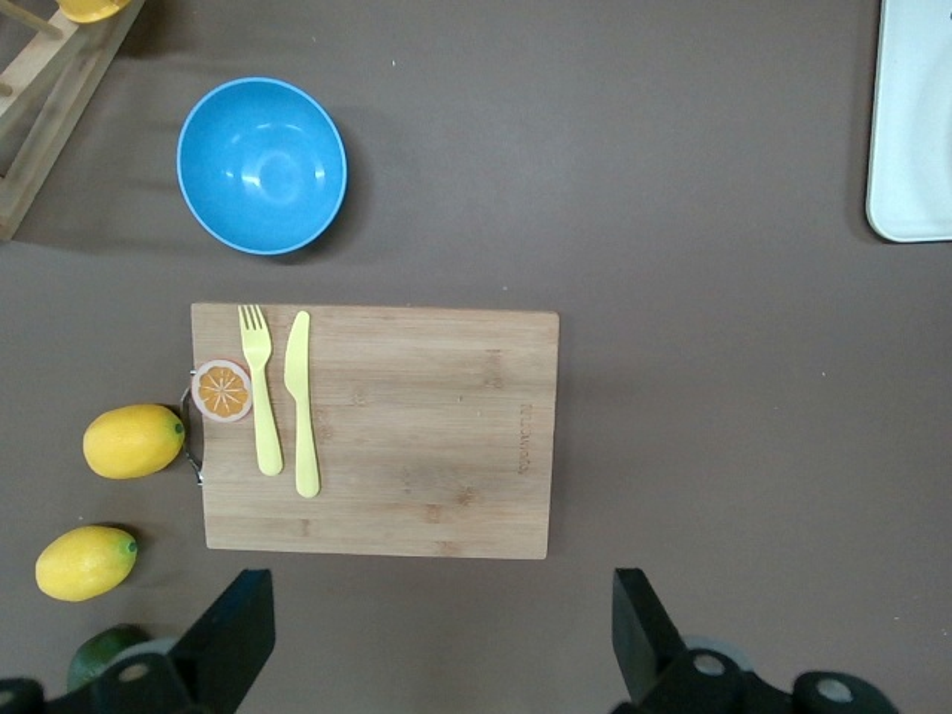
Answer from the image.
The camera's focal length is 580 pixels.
> What's the horizontal offset of the yellow fork from the tool tip in this view?
A) right by 19.0 cm
B) left by 19.0 cm
B)
> How should I move, left or right, to get my gripper in line with the blue bowl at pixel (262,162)?
A) left
B) right
A)
> Side offset from my fingertips to the orange slice?
A) right by 22.7 cm
B) left by 22.7 cm
B)
> Give me the depth of the orange slice.
A) 160.1 cm
B) 92.0 cm
C) 52.8 cm
C)
> In the wrist cam view, is the orange slice up or down from where the gripper points, and by how much (centimetres)?
Up by 0.7 cm
